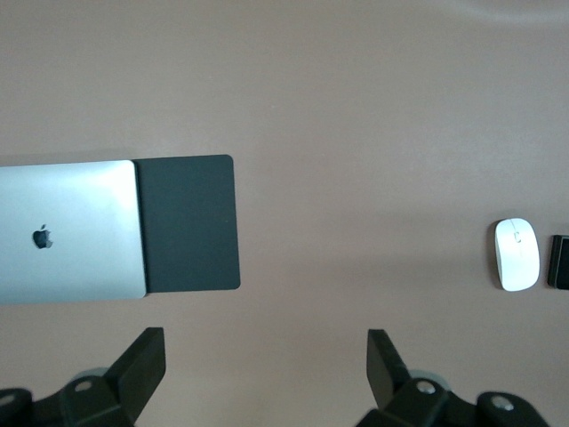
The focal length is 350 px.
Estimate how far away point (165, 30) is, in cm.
50.2
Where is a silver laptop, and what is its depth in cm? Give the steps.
Position in the image: (72, 242)
Edge pixels: (66, 164), (73, 301)
Size in pixels = √((73 - 66)² + (301 - 164)²) = 137 px
Real size ≈ 20.9 cm
Depth = focal length · real size / size in pixels = 350 · 20.9 / 137 = 53.4 cm
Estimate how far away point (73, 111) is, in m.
0.511
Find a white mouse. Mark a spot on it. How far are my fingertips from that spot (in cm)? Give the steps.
Where the fingertips would meet: pixel (265, 347), depth ≈ 16.4 cm
White mouse: pixel (516, 242), depth ≈ 51.1 cm
Ahead = object depth - fingertip depth = 51.1 - 16.4 = 34.7 cm
Right of the fingertips ≈ 35.4 cm
Down from the fingertips ≈ -2.5 cm
Distance = √(ahead² + right² + down²) = √(34.7² + 35.4² + (-2.5)²) = 49.6 cm
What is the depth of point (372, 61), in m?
0.507
